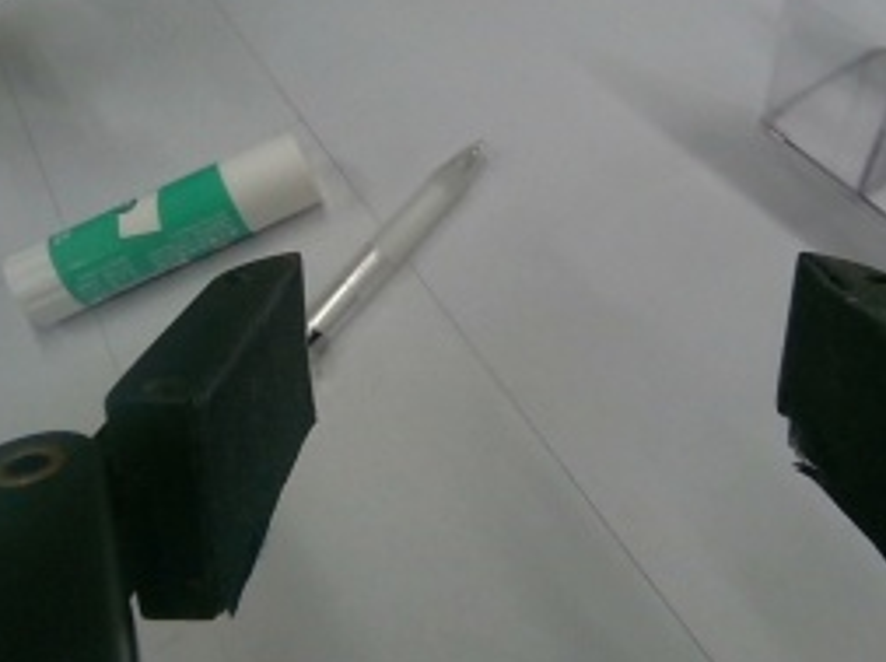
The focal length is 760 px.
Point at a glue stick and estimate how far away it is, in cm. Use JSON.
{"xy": [250, 190], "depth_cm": 23.6}
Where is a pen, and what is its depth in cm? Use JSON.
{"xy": [411, 225], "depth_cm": 24.1}
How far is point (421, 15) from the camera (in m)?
0.31
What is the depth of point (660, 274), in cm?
22.0
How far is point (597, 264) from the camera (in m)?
0.23
